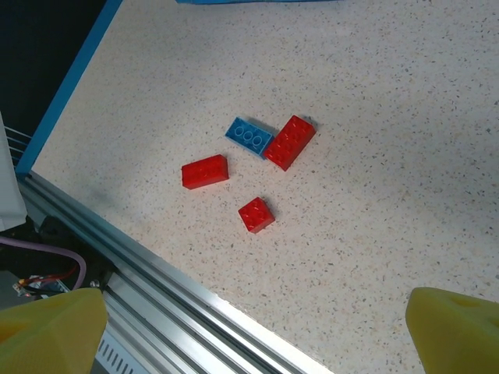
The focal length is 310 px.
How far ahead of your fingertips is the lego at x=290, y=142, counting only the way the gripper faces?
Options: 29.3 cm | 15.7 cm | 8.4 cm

29.3 cm

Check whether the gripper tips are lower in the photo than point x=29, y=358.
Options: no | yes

no

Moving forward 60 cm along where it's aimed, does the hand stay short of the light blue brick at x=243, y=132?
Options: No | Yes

No

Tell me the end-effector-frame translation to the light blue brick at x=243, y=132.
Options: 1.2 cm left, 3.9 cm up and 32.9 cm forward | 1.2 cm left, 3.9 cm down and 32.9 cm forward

1.2 cm left, 3.9 cm down and 32.9 cm forward

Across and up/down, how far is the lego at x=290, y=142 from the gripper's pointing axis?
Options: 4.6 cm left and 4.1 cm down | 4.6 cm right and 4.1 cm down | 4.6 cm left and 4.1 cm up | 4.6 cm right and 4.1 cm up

4.6 cm right and 4.1 cm down

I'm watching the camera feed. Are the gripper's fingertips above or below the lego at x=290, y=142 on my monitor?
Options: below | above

below

